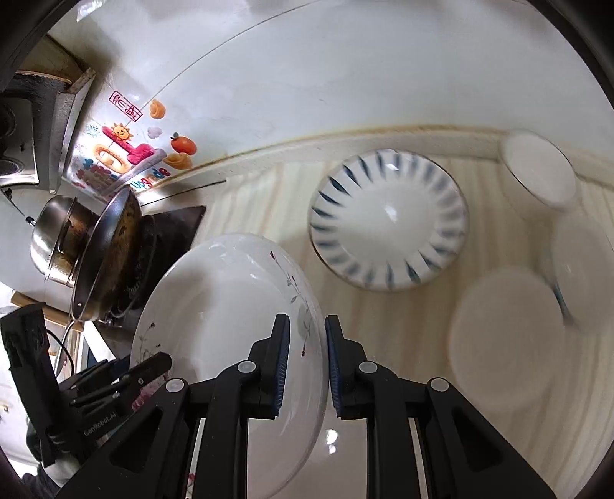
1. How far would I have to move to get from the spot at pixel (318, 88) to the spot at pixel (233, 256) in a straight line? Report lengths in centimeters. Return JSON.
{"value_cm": 22.2}
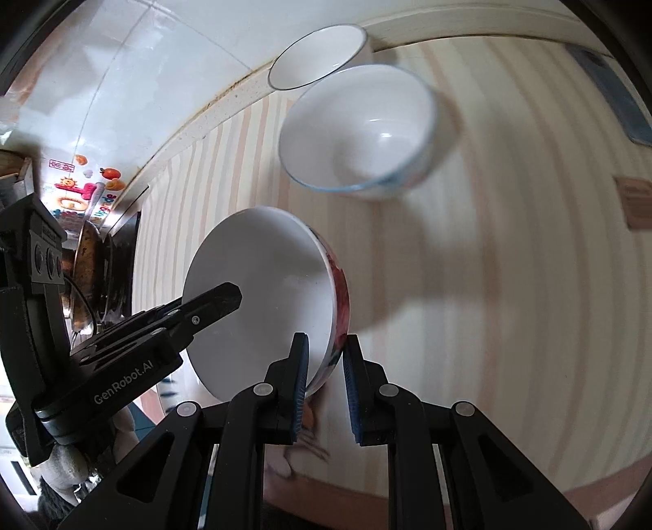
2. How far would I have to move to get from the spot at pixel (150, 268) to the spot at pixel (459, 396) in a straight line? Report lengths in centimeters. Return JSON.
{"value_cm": 50.7}
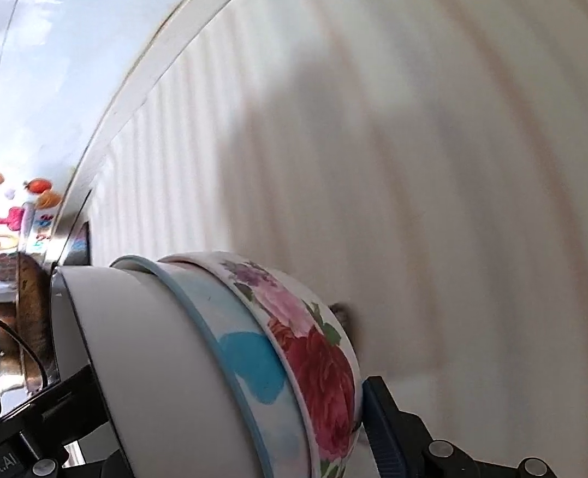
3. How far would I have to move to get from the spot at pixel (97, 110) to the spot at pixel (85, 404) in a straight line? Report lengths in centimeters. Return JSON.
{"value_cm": 46.4}
